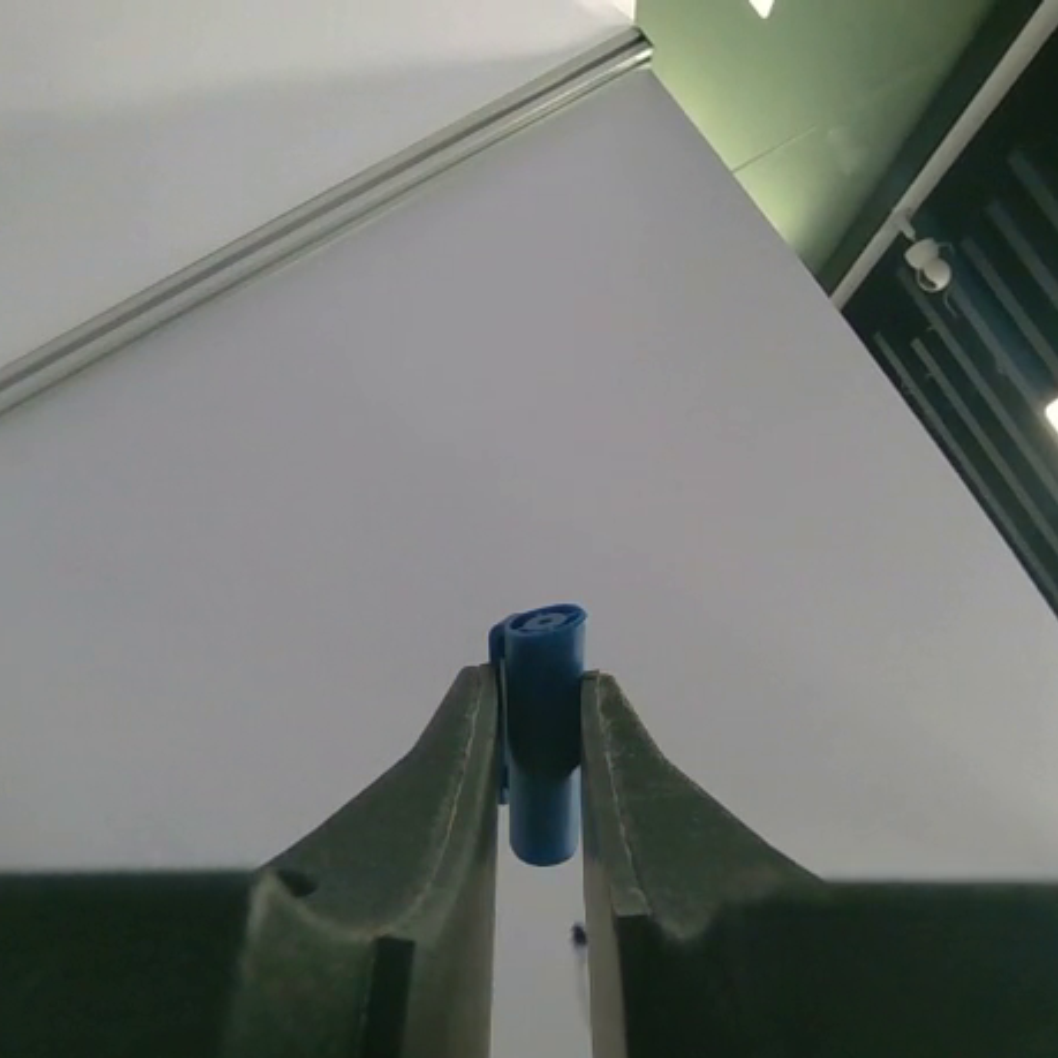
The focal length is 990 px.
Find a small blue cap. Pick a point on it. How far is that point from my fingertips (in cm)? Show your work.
Where the fingertips would meet: pixel (545, 689), depth ≈ 14.9 cm
Small blue cap: pixel (538, 674), depth ≈ 14.1 cm
Forward = object depth − fingertip depth = 14.1 − 14.9 = -0.8 cm
Right of the fingertips ≈ -0.1 cm
Down from the fingertips ≈ -0.3 cm
Distance = √(forward² + right² + down²) = √((-0.8)² + (-0.1)² + (-0.3)²) = 0.9 cm
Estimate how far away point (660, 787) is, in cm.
9.6
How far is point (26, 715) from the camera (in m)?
0.848
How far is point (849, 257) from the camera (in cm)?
291.8
